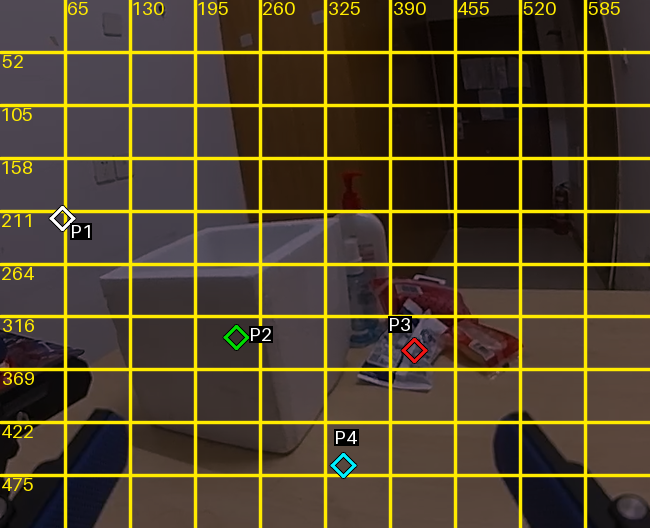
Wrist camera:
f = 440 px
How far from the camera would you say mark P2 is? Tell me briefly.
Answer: The depth is 1.0 ft.
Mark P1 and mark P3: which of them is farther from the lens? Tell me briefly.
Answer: My answer is mark P1.
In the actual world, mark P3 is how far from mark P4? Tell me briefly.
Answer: About 0.5 ft.
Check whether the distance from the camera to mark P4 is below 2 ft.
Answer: yep
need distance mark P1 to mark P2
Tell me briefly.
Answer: 3.7 ft
